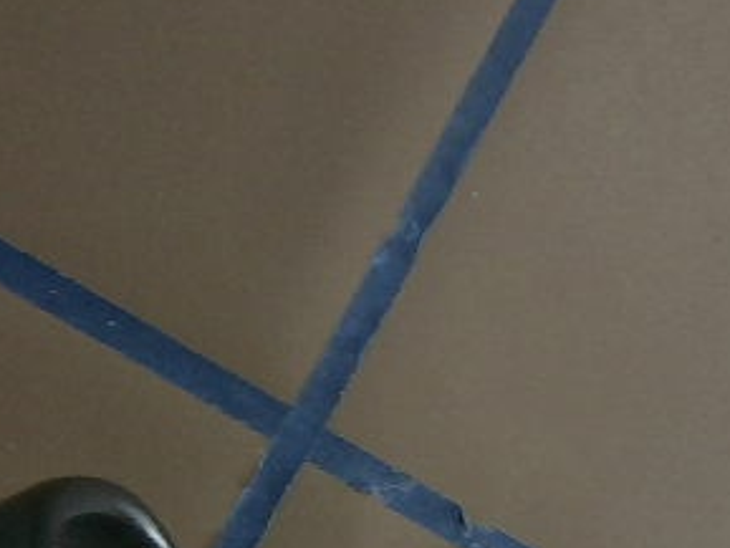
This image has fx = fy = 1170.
depth from camera for the surface at 503,220
Reply in plain English. From the look of it, the surface at 503,220 is 31.8 cm from the camera.
What's the straight distance from the surface at 503,220 over to the surface at 708,289? Reply in plain English. The direct distance between the surface at 503,220 and the surface at 708,289 works out to 6.3 cm.
depth from camera for the surface at 304,99
Reply in plain English. The depth of the surface at 304,99 is 31.0 cm.
Compute the depth of the surface at 274,54 in camera coordinates. Reply in plain English. Seen from the camera, the surface at 274,54 lies at a depth of 31.0 cm.
Need depth of the surface at 256,218 from the camera. Reply in plain English. The scene depth at the surface at 256,218 is 30.5 cm.
